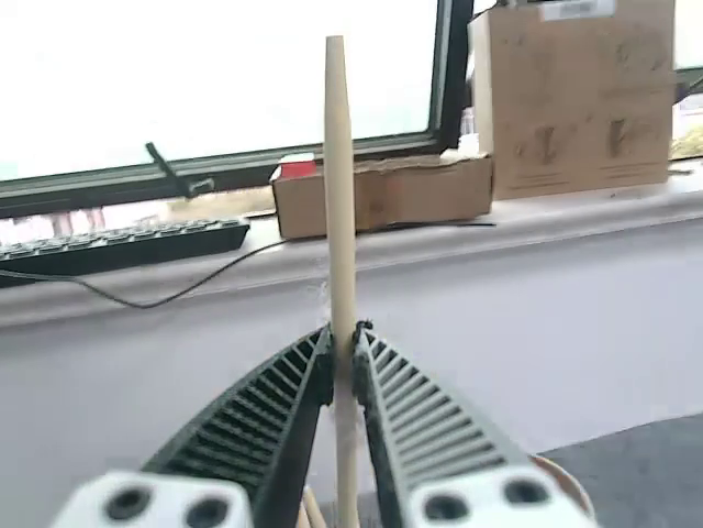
The distance between the lens and the spot at x=215, y=425 is 9.5cm.
Along the camera's viewing axis, the spot at x=699, y=183 is 54.0cm out.
Measured in 3D, the distance from the spot at x=95, y=64 to the spot at x=419, y=239 is 49.3cm.
The spot at x=591, y=386 sits 52.7cm from the camera.
